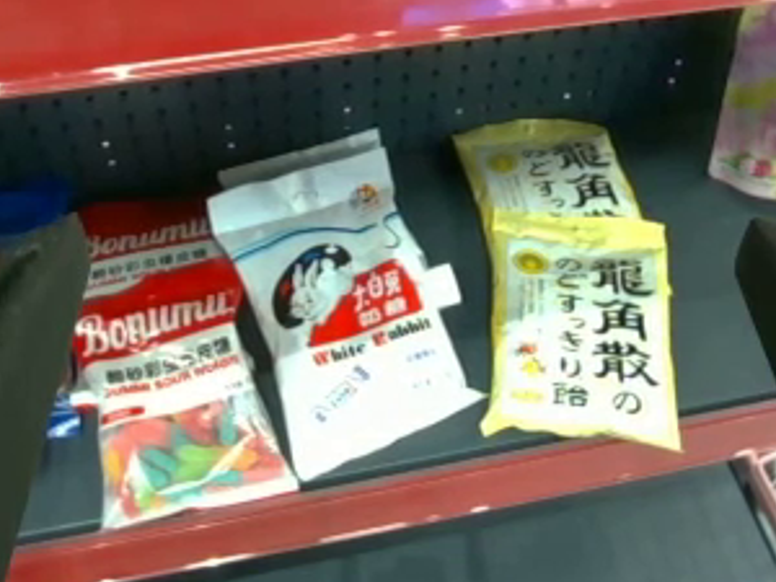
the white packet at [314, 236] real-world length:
0.207 metres.
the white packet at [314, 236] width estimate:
0.118 metres.
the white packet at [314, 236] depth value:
0.621 metres.
